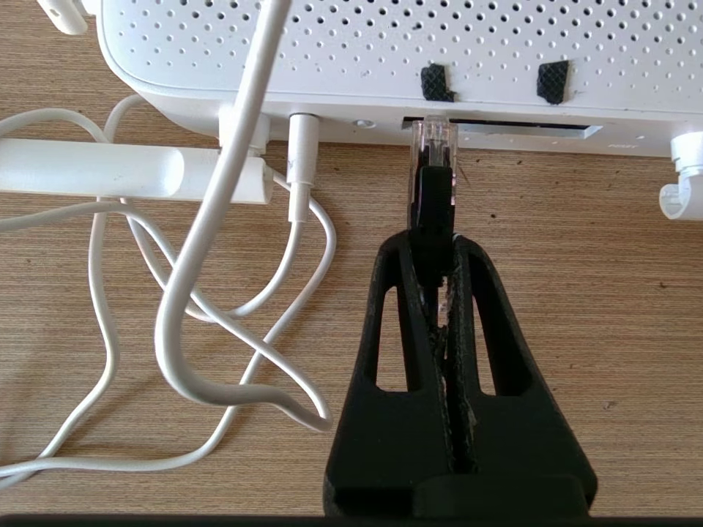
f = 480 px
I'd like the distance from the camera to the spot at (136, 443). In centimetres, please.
The depth is 17 cm.
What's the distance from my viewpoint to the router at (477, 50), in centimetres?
Estimated at 13 cm.
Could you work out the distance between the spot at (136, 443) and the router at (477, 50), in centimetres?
17 cm or so.
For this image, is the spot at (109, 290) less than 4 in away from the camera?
no
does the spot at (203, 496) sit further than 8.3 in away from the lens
no
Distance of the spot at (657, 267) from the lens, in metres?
I'd say 0.16 m.
